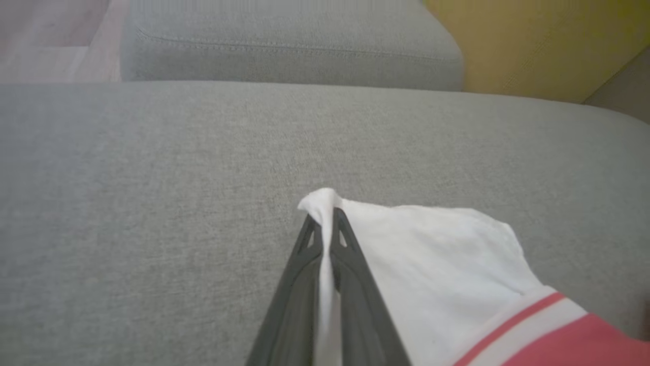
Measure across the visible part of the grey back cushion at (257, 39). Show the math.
Real size ≈ 52.4 cm
Edges: (123, 35), (457, 46)
Apparent size = sqrt((457 - 123)^2 + (46 - 35)^2) = 334 px
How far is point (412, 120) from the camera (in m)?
0.205
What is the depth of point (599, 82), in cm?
48.7
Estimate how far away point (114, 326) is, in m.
0.088
